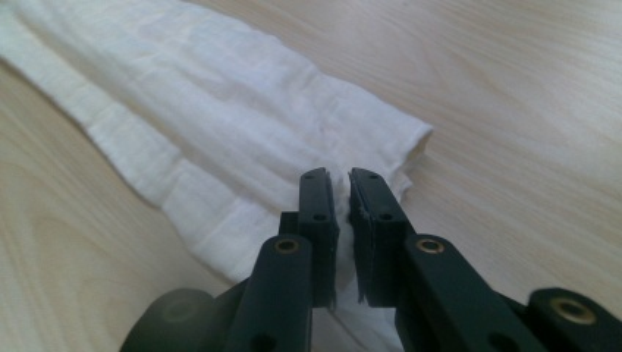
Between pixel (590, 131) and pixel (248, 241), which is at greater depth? pixel (590, 131)
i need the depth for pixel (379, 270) about 7.4 cm
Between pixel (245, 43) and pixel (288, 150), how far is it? about 8.0 cm
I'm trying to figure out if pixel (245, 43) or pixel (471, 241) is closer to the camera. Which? pixel (471, 241)
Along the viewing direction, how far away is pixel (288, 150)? about 11.9 cm
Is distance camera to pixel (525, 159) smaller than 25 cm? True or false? true
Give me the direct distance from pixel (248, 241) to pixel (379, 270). about 4.6 cm
